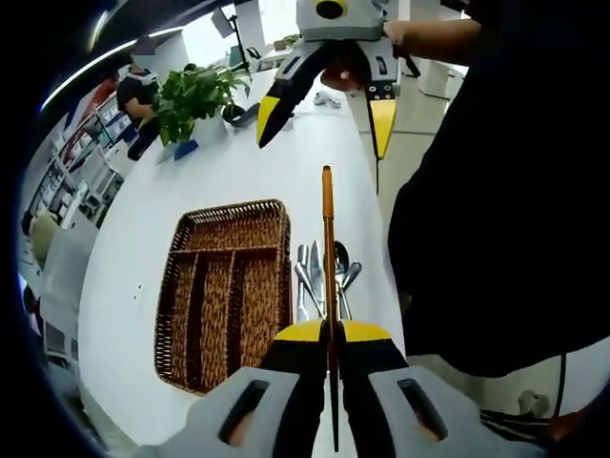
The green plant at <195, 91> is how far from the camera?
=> Relative to the camera, the green plant at <195, 91> sits at a depth of 15.6 in.
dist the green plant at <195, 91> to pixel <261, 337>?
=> The distance from the green plant at <195, 91> to pixel <261, 337> is 26.6 in.
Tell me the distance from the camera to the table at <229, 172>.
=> In camera coordinates, the table at <229, 172> has a depth of 19.9 in.
